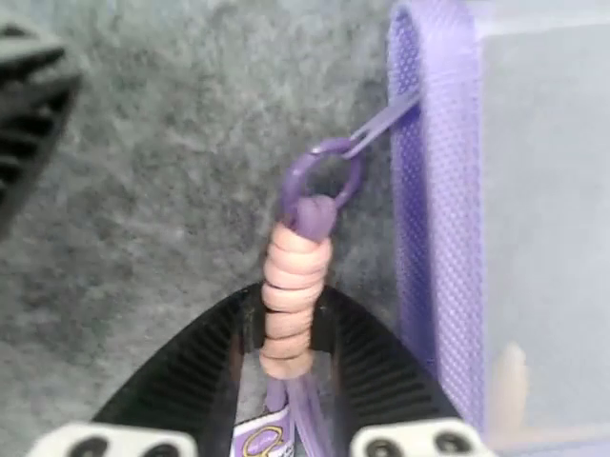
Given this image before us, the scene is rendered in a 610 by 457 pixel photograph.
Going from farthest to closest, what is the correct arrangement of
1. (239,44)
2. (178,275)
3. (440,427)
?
(178,275) → (239,44) → (440,427)

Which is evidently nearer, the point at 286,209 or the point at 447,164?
the point at 447,164

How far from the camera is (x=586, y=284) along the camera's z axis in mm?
123

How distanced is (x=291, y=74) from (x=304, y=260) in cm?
4.3

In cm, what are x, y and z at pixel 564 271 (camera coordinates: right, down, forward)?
(7.0, 1.2, 12.1)

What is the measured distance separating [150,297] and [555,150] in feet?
0.369

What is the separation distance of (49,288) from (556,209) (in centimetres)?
13.7

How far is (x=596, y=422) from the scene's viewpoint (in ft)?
0.470

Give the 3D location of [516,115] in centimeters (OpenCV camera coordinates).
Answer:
(4.9, -2.8, 10.5)

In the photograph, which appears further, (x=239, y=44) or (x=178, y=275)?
(x=178, y=275)

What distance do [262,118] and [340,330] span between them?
5.3cm

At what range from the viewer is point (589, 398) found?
5.47 inches

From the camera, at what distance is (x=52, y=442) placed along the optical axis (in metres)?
0.064

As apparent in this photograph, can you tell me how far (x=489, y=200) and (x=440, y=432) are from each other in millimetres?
62

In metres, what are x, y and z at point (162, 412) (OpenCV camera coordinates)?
(-0.026, 0.032, 0.075)

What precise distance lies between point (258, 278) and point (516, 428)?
0.329 ft

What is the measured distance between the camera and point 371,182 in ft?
0.358

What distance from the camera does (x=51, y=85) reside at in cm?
6.8

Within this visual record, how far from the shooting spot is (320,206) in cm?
10.1

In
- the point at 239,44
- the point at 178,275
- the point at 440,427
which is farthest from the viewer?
the point at 178,275

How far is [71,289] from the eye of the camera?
0.116 m

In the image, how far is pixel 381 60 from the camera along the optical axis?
98 mm
